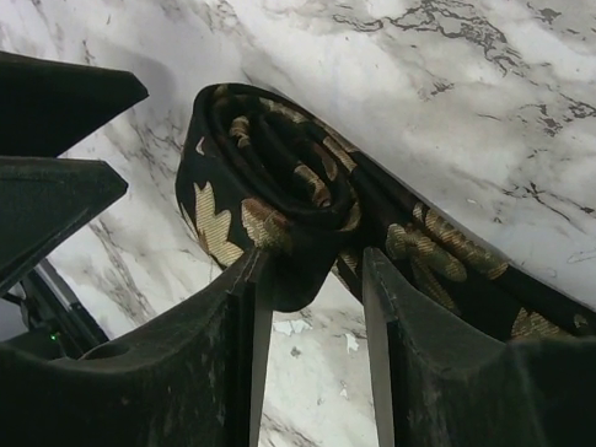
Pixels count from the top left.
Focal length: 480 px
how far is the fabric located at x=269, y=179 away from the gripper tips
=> From the fingertips, the distance to the fabric located at x=269, y=179 comes to 2.9 cm.
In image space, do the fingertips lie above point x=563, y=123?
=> No.
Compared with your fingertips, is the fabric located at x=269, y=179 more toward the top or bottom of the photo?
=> The fabric located at x=269, y=179 is nearer the top of the photo than the fingertips.
